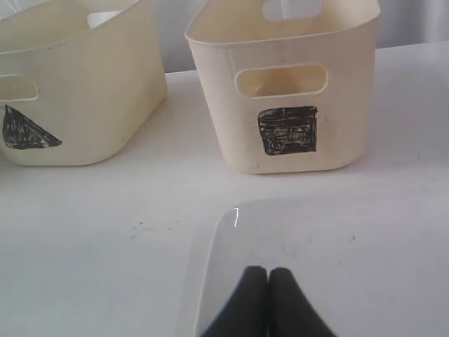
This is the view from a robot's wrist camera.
[request] The plate located at (376,268), left or right of the fingertips, and how much, in cm?
[reply] 9.0 right
[request] How far forward is the plate located at (376,268), measured from the fingertips along where the gripper points, in cm? Digits only.
[reply] 18.2
